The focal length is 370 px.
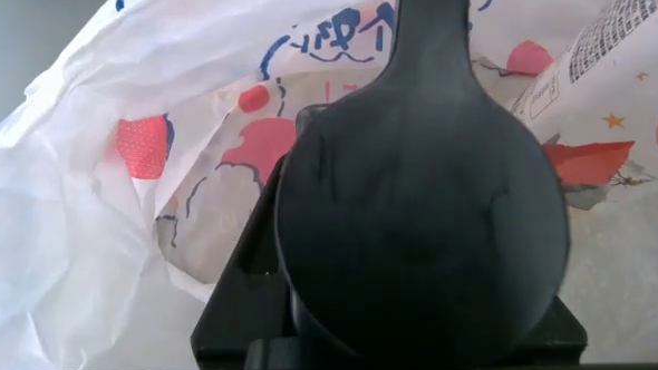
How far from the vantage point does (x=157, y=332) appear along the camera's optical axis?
7.01 inches

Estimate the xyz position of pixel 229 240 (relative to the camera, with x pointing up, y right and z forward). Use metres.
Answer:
(-0.027, -0.049, 0.179)

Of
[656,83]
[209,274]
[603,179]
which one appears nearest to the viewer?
[656,83]

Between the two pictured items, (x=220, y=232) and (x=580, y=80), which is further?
(x=220, y=232)

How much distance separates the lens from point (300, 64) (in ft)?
0.627

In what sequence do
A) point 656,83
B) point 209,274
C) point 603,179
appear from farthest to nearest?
point 209,274
point 603,179
point 656,83

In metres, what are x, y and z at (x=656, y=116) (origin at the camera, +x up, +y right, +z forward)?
(0.020, 0.094, 0.104)

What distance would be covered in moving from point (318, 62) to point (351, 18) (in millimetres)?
28

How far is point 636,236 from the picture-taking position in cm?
17.7

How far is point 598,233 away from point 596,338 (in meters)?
0.049

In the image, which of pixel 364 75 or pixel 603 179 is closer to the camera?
pixel 603 179

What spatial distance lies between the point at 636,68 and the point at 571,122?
30 millimetres

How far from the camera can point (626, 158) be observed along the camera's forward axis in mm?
124

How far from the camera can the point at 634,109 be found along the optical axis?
107mm

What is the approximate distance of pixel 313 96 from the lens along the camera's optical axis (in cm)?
19.6

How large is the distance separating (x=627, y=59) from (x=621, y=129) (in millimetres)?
25

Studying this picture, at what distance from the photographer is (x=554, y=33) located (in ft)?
0.636

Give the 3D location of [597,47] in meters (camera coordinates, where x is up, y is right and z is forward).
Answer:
(0.042, 0.081, 0.109)

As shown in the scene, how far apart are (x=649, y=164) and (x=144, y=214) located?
0.211 meters

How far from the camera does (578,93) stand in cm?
12.0

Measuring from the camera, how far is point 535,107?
0.145 metres

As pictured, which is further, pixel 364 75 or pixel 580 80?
pixel 364 75

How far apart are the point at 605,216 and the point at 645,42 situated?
11.5 centimetres
